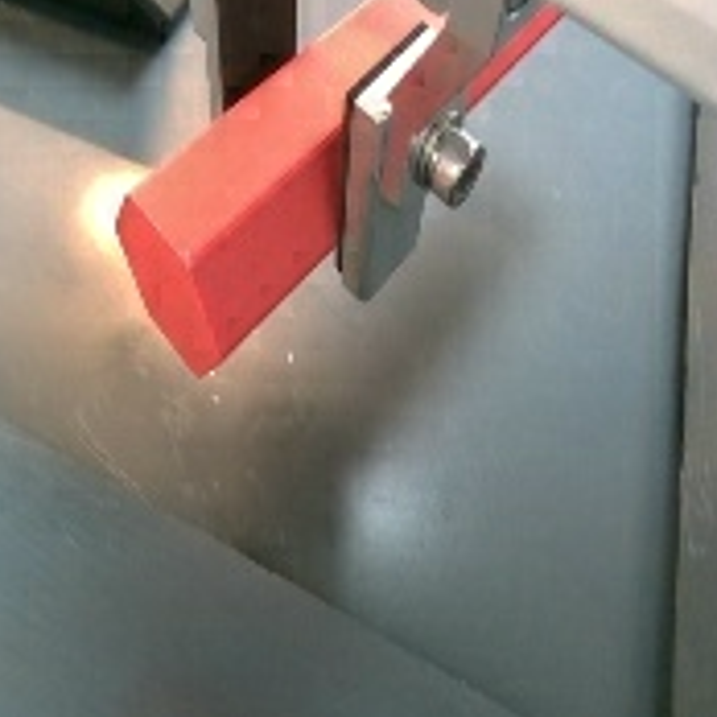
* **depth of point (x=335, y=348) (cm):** 20.1
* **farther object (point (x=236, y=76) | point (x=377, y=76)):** point (x=236, y=76)
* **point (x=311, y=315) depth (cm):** 20.5
